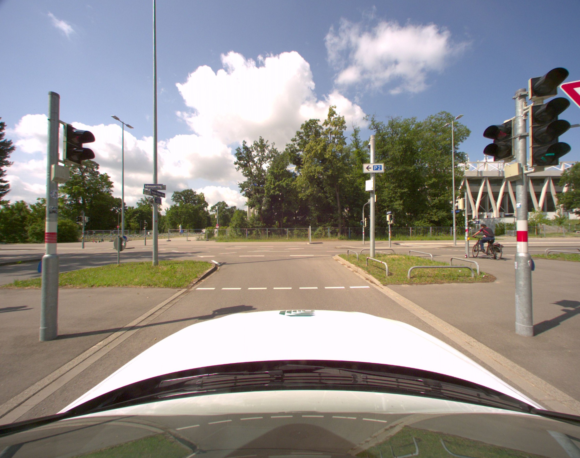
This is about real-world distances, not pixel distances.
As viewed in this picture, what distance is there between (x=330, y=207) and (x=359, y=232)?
29.6 ft

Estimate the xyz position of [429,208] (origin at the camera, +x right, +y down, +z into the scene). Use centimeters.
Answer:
(2421, -347, 3877)

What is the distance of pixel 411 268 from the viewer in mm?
7598

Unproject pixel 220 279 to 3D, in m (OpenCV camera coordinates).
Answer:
(-2.37, 1.63, 6.96)

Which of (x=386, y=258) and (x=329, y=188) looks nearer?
(x=386, y=258)

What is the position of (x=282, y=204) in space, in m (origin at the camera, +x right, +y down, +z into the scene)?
(-2.15, -4.12, 38.74)

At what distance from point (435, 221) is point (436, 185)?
6510 mm

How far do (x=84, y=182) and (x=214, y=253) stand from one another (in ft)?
216

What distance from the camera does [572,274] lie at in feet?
21.5

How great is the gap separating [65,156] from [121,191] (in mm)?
22263

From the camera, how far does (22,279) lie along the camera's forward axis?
6.53 m

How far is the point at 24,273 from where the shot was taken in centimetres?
824

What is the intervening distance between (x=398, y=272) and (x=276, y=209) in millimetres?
34326

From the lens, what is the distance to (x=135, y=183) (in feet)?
28.7

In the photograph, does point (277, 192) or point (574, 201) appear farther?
point (574, 201)

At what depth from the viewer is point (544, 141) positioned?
283 cm

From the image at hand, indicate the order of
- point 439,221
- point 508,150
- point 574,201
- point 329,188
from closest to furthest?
point 508,150 → point 329,188 → point 439,221 → point 574,201

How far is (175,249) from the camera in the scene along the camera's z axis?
19301 mm

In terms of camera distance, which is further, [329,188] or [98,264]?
[329,188]

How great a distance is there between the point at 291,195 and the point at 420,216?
77.1 feet

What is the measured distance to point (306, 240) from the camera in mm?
35549

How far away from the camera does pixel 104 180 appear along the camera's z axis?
61.5 m

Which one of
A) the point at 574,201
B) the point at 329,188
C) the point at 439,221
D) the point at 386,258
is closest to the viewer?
the point at 386,258
